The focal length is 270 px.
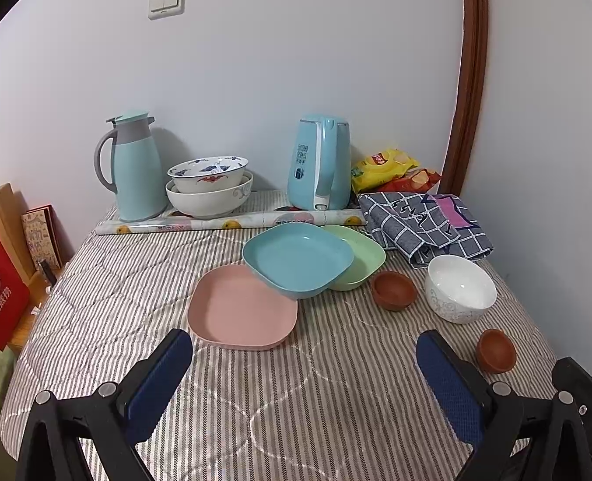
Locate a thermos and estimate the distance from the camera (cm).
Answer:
[137, 164], 49.4 cm

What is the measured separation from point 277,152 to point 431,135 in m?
0.453

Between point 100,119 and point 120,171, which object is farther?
point 100,119

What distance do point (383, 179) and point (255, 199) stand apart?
31.4 centimetres

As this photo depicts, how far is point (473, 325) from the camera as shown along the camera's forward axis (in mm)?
343

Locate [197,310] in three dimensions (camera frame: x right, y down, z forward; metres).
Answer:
(-0.137, 0.094, 0.344)

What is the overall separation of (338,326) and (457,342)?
18.0 centimetres

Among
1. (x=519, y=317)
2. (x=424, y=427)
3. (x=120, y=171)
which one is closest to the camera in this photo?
(x=424, y=427)

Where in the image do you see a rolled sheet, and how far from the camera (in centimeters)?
[230,223], 52.7 centimeters

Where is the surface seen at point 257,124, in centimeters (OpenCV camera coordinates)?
(-9.6, -28.7, 61.9)

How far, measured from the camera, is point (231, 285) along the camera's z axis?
0.396m

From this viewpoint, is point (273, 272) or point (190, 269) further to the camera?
point (190, 269)

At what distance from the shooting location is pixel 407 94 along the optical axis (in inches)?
24.03

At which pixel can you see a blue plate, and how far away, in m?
(297, 259), 0.408 m

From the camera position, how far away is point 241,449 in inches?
8.13

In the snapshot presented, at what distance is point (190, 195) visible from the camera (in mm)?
484

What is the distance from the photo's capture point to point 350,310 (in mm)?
376

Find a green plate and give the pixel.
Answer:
(360, 256)

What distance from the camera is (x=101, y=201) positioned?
2.115 ft

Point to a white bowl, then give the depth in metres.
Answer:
(459, 286), 0.383 metres

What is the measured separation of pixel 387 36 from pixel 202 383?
0.814 metres

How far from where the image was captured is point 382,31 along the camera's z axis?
510 mm

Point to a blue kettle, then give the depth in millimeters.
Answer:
(323, 162), 479 millimeters
